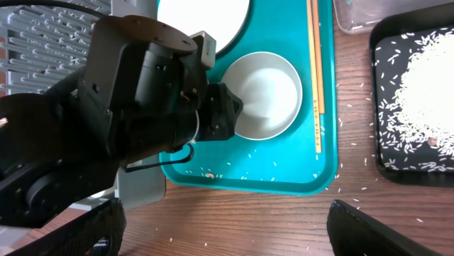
### Is the bowl @ (260,78) inside 200mm of the manipulator's finger tips? (yes/no)
No.

### Is the teal tray @ (301,173) inside 200mm of the manipulator's finger tips? (yes/no)
No.

